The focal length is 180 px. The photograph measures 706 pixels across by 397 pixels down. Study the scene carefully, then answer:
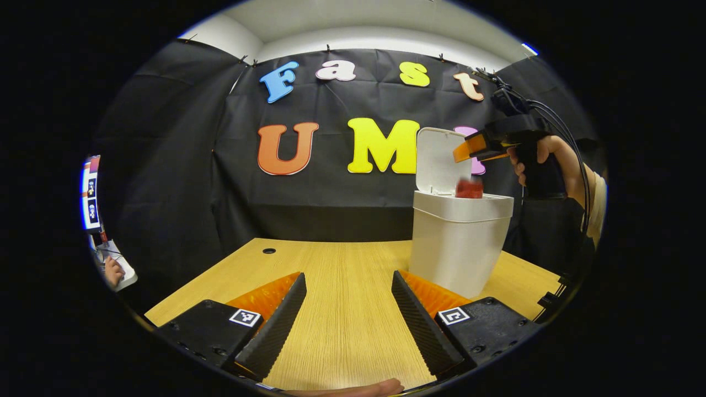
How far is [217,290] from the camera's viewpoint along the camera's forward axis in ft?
0.948

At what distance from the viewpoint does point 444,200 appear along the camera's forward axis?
0.263 meters

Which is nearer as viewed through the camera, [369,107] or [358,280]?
[358,280]

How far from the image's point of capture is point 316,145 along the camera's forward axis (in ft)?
2.296

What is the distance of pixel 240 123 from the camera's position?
63.4cm

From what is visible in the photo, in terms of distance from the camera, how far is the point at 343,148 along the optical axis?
712 millimetres

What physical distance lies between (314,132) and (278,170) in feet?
0.781

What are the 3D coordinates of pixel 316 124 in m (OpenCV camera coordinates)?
(-0.152, -0.388, 0.692)

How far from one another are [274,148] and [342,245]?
0.548m

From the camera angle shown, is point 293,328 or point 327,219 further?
point 327,219

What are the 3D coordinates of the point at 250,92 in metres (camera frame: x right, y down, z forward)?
(-0.518, -0.646, 0.626)

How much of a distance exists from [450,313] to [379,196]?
2.212 feet

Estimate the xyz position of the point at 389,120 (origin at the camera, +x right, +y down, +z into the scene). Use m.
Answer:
(0.177, -0.431, 0.715)

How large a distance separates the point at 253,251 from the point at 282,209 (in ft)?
0.758

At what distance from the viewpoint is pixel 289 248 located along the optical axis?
63.0 cm

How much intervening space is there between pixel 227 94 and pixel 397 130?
936 mm

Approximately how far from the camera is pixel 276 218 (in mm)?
698

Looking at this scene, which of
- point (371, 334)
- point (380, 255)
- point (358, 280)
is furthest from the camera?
point (380, 255)

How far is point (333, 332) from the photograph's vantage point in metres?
0.238

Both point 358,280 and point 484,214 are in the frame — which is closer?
point 484,214

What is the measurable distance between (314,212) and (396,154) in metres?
0.452

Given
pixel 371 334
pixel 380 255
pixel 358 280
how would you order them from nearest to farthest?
pixel 371 334 → pixel 358 280 → pixel 380 255

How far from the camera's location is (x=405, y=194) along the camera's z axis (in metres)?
0.739
